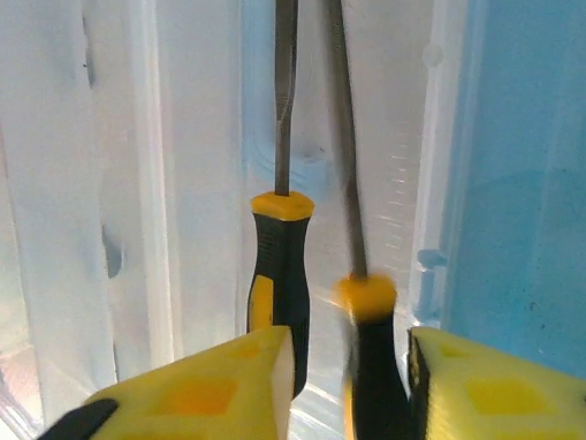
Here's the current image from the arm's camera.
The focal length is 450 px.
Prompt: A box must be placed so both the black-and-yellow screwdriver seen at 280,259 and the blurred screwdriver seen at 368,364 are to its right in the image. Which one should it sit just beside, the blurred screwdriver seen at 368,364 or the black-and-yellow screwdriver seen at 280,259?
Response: The black-and-yellow screwdriver.

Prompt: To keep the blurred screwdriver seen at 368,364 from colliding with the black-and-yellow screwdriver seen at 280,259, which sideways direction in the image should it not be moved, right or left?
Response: Left.

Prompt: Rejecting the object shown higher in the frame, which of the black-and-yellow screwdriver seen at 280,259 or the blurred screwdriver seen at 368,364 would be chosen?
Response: The blurred screwdriver.

